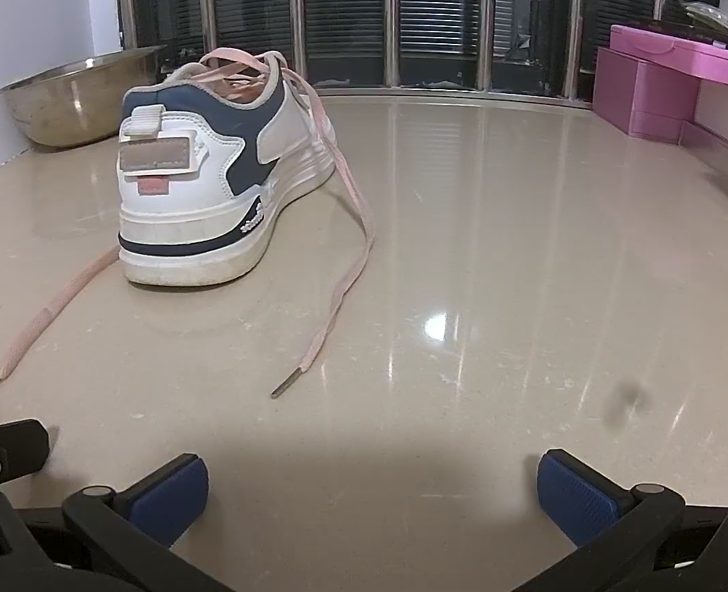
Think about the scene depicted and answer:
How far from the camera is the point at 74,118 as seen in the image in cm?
51.9

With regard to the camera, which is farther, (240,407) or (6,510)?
(240,407)

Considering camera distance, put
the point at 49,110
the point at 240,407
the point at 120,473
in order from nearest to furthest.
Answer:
the point at 120,473 < the point at 240,407 < the point at 49,110

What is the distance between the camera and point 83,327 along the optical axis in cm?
23.0

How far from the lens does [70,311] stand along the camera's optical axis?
0.795 feet

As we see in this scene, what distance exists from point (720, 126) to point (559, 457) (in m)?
0.532

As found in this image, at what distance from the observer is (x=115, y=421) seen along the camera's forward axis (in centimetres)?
17.5

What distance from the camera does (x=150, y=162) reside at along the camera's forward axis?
0.221 m

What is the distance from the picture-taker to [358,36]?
2.182 ft

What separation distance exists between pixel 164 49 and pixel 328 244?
24.11 inches

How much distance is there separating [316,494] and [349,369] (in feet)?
0.199

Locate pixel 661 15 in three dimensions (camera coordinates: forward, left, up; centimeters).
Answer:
(54.9, -40.5, 40.4)

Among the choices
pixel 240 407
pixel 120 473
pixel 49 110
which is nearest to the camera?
pixel 120 473

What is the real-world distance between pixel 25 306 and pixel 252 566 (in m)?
0.218

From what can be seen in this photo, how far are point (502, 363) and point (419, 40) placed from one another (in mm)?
606

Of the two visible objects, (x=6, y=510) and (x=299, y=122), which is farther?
(x=299, y=122)

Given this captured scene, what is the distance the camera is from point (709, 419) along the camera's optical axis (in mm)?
166

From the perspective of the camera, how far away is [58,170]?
483 millimetres

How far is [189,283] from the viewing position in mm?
249

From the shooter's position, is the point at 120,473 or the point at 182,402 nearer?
the point at 120,473

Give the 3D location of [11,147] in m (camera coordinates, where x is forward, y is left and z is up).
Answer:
(0.568, 0.483, 0.219)

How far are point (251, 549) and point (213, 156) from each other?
0.572 feet

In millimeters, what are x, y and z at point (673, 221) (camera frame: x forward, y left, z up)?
(330, -228, 61)
